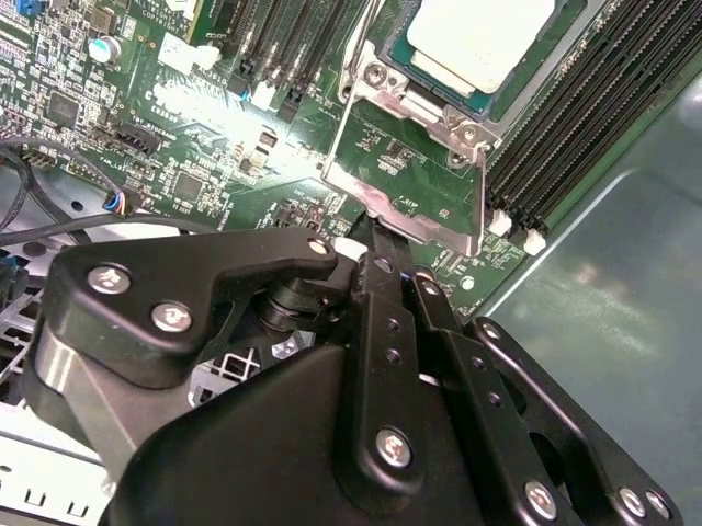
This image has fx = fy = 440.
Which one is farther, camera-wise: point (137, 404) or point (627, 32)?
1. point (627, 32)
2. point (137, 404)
1. point (627, 32)

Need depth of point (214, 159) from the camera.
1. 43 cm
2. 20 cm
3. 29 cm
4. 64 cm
2. 20 cm

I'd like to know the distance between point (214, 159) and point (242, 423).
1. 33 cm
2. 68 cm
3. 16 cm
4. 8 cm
3. 16 cm

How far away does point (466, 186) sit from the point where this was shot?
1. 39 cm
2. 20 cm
2. 20 cm

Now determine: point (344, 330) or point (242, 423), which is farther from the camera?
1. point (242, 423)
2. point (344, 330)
2. point (344, 330)

